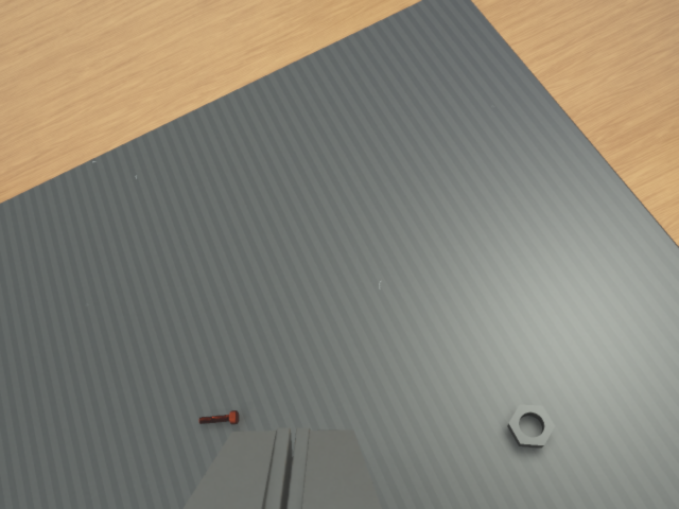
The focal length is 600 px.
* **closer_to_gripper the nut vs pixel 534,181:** The nut.
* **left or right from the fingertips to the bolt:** Left.
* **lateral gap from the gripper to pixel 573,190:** 5.7 in right.
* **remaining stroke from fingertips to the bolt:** 7.5 in.
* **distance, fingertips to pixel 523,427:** 9.3 in.
